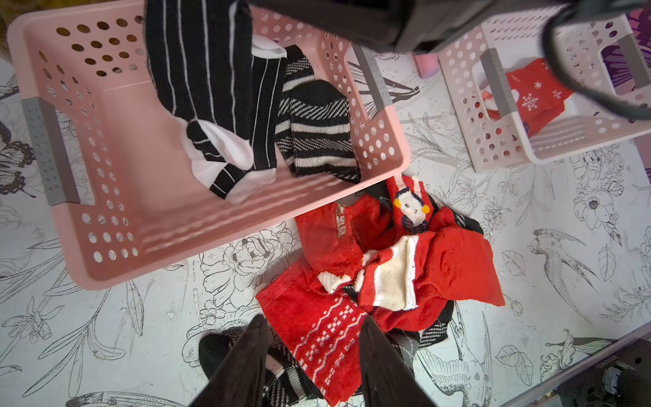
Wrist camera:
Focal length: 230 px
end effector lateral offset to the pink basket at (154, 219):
0.172 m left
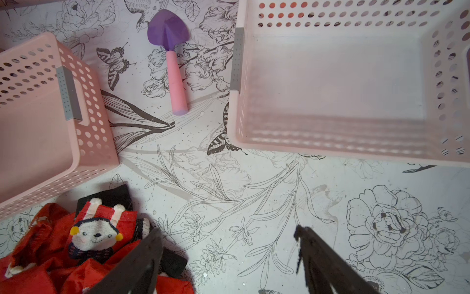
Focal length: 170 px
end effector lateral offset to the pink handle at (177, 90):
0.091 m left
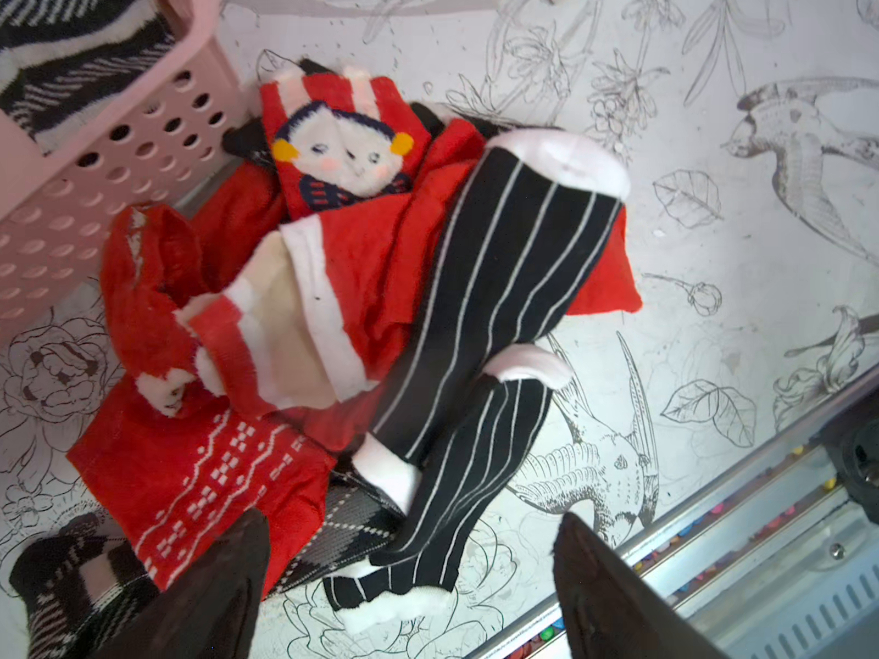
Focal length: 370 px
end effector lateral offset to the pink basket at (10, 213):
0.134 m left
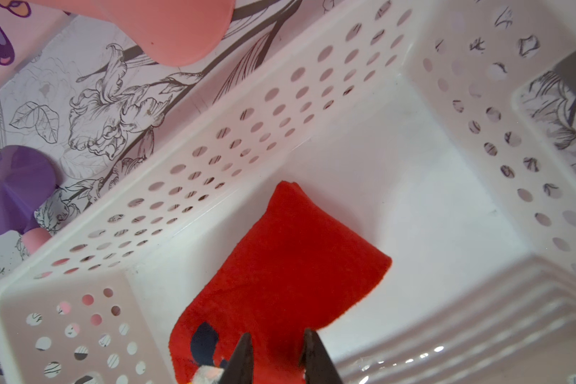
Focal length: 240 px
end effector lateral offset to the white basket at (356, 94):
0.052 m right
